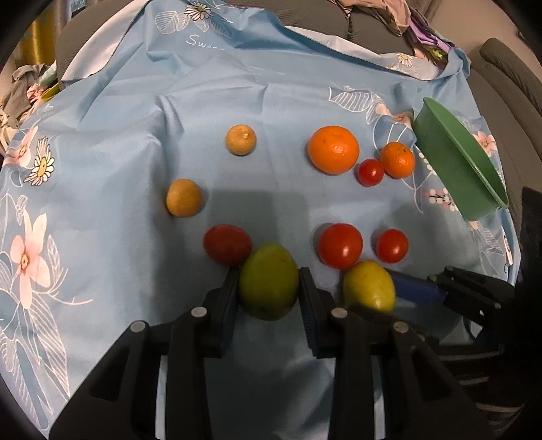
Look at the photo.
The green oval fruit @ (x=269, y=281) — how wide is it in reality (centimeters)?

3.0 cm

Out of the blue flowered cloth and the green oval fruit @ (x=269, y=281), which one is the farther away?

the blue flowered cloth

Tell me how far into the scene the yellow-green oval fruit @ (x=369, y=286) sits, measured from the camera. In centimeters, please.

10.9 cm

